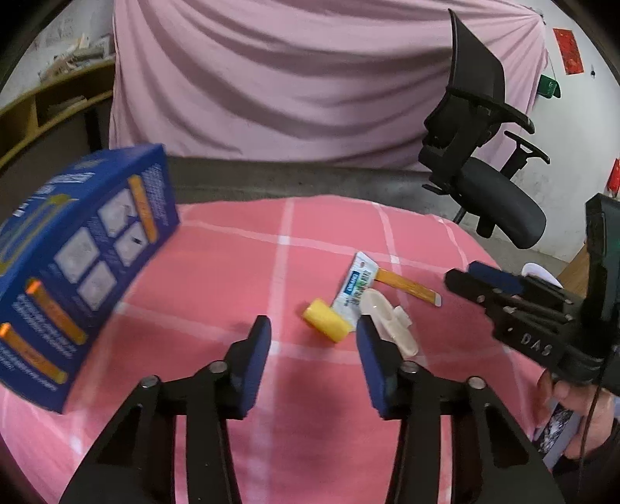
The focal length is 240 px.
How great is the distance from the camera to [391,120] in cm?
75.8

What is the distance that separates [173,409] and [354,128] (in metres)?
0.931

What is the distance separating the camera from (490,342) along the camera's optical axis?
0.156 metres

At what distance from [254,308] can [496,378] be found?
194mm

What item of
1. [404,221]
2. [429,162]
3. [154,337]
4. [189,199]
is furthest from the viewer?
[189,199]

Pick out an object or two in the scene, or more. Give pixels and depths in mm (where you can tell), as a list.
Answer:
- blue cardboard box (74,264)
- orange strip wrapper (407,287): 189 mm
- cream two-cup plastic shell (391,324): 147 mm
- pink checked tablecloth (240,271): 163 mm
- white-and-blue sachet (355,285): 176 mm
- black office chair (488,163)

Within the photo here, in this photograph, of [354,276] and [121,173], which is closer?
[121,173]

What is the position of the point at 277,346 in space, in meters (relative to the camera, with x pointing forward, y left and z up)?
(0.130, 0.019, -0.048)

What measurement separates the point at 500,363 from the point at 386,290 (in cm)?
12.7

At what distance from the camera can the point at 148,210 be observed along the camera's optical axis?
13.3cm

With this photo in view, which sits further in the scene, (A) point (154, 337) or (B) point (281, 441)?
(A) point (154, 337)

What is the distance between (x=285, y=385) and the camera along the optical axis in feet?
0.374

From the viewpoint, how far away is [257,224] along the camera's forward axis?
8.06 inches

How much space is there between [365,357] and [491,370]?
0.448 feet

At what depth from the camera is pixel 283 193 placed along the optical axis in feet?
3.550

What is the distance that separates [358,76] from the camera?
0.636m

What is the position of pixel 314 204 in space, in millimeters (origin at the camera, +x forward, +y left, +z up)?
(241, -3, 59)

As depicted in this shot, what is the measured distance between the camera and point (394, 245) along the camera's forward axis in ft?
0.733
